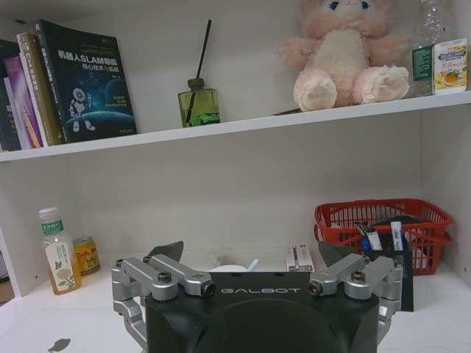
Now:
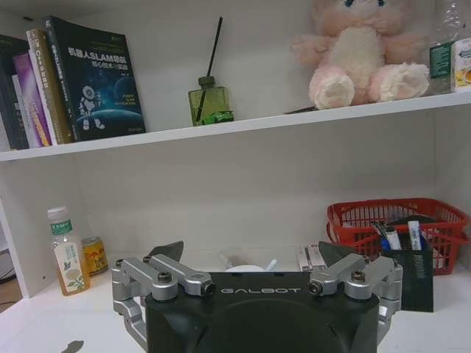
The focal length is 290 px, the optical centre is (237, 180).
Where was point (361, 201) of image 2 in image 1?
[350, 202]
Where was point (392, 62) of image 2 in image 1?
[375, 65]
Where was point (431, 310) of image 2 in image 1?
[412, 310]
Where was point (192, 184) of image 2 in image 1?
[183, 185]
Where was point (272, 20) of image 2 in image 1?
[260, 22]
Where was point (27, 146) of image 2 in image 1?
[19, 148]
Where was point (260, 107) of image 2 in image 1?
[249, 109]
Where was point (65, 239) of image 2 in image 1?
[56, 239]
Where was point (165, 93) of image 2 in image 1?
[155, 94]
